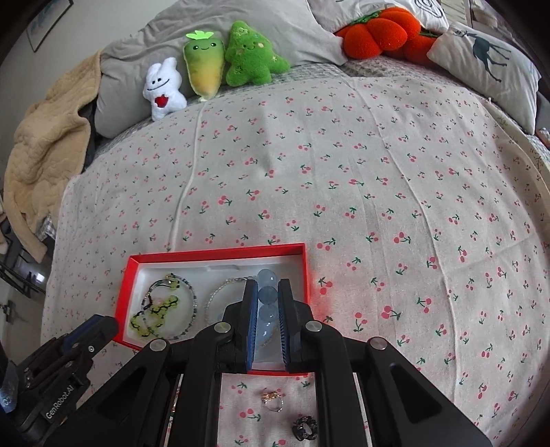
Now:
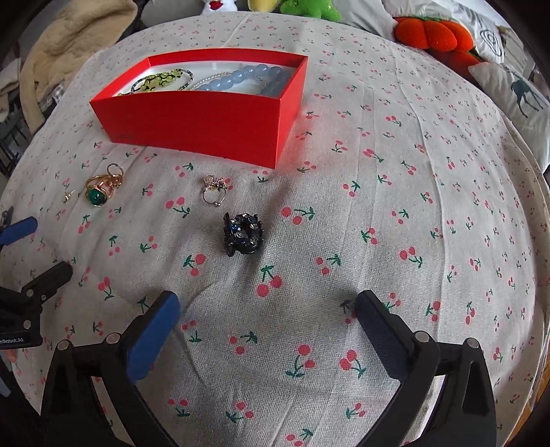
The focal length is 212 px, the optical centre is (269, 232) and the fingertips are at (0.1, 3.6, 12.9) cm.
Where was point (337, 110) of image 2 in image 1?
[346, 261]
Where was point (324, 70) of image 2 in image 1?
[314, 196]
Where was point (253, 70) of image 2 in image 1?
[259, 283]
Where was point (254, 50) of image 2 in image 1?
[244, 249]
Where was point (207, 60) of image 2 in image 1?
[197, 260]
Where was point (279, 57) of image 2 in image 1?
[274, 249]
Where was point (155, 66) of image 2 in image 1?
[145, 265]
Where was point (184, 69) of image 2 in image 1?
[179, 276]
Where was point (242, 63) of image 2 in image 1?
[237, 261]
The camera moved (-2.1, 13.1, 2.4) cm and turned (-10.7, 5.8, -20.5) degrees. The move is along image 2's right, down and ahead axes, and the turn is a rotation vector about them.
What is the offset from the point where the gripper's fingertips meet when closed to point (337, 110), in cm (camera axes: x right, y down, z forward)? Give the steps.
Match in image 1: (346, 261)
Lens distortion: too large to triangulate
Estimated depth: about 17.2 cm
Right of the camera: about 6.5 cm
Down from the camera: about -11.8 cm
From the fingertips = (right, down, depth) - fingertips = (6.5, -11.8, 17.2) - (0.1, 3.6, 12.9) = (6.4, -15.4, 4.3) cm
Would the fingertips close on that exact spot? no
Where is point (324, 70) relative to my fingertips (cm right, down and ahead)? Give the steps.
Match in image 1: (314, 196)
Lens distortion: too large to triangulate
Estimated depth: about 19.5 cm
Right of the camera: about 6.7 cm
Down from the camera: about -19.6 cm
From the fingertips = (right, down, depth) - fingertips = (6.7, -19.6, 19.5) - (0.1, 3.6, 12.9) = (6.6, -23.2, 6.6) cm
Would the fingertips close on that exact spot? no
